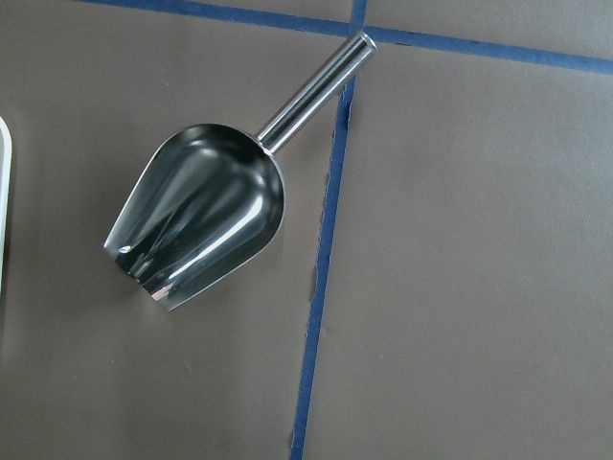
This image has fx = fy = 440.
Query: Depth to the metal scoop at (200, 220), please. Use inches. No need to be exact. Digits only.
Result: 13
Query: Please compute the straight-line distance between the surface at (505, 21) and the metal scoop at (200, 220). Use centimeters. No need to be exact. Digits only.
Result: 28
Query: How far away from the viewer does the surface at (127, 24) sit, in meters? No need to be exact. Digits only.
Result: 0.34
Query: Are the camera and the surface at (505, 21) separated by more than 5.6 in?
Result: Yes
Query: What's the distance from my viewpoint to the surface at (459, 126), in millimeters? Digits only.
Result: 346
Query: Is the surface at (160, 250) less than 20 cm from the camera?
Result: No
